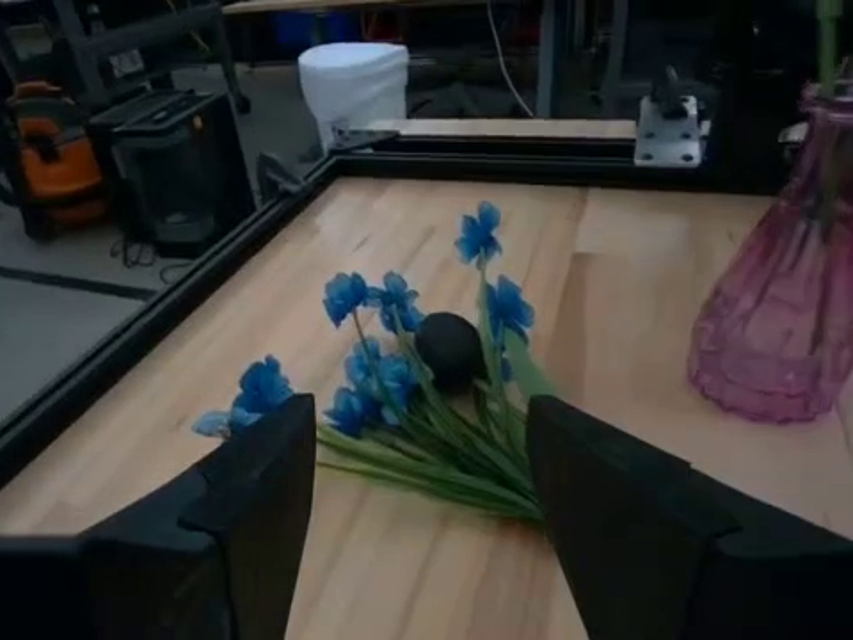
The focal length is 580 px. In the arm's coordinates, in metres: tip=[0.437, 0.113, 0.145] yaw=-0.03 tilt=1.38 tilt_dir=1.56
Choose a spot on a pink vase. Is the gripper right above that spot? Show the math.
Pink vase: pixel (773, 349)
Where the gripper would land: below the image
Error right in the image ≈ 0.161 m
Error up in the image ≈ 0.131 m
Image right, in the arm's axes = (cos(yaw), sin(yaw)) = (cos(-0.03), sin(-0.03)) = (1.000, -0.030)
Image up, in the arm's axes = (-sin(yaw), cos(yaw)) = (0.030, 1.000)
Move = error right * image right + error up * image up = 0.161 * (1.000, -0.030) + 0.131 * (0.030, 1.000) = (0.165, 0.126) m
Goal = tip + move = (0.437, 0.113) + (0.165, 0.126) = (0.602, 0.239) m
Length of the move = sqrt(0.165^2 + 0.126^2) = 0.208 m
Lined up (within 0.02 m)? 0.208 >= 0.02, so no
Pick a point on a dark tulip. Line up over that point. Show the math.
Dark tulip: pixel (450, 352)
Where the gripper would land: below the image
Error right in the image ≈ 0.017 m
Error up in the image ≈ 0.162 m
Image right, in the arm's axes = (cos(yaw), sin(yaw)) = (cos(-0.03), sin(-0.03)) = (1.000, -0.030)
Image up, in the arm's axes = (-sin(yaw), cos(yaw)) = (0.030, 1.000)
Move = error right * image right + error up * image up = 0.017 * (1.000, -0.030) + 0.162 * (0.030, 1.000) = (0.022, 0.161) m
Goal = tip + move = (0.437, 0.113) + (0.022, 0.161) = (0.459, 0.274) m
Length of the move = sqrt(0.022^2 + 0.161^2) = 0.162 m
Lined up before the move (within 0.02 m)? 0.162 >= 0.02, so no
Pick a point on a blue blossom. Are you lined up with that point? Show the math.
Blue blossom: pixel (347, 292)
Where the gripper would land: below the image
Error right in the image ≈ -0.032 m
Error up in the image ≈ 0.182 m
Image right, in the arm's axes = (cos(yaw), sin(yaw)) = (cos(-0.03), sin(-0.03)) = (1.000, -0.030)
Image up, in the arm's axes = (-sin(yaw), cos(yaw)) = (0.030, 1.000)
Move = error right * image right + error up * image up = -0.032 * (1.000, -0.030) + 0.182 * (0.030, 1.000) = (-0.027, 0.183) m
Goal = tip + move = (0.437, 0.113) + (-0.027, 0.183) = (0.410, 0.296) m
Length of the move = sqrt((-0.027)^2 + 0.183^2) = 0.185 m
Lined up (within 0.02 m)? 0.185 >= 0.02, so no
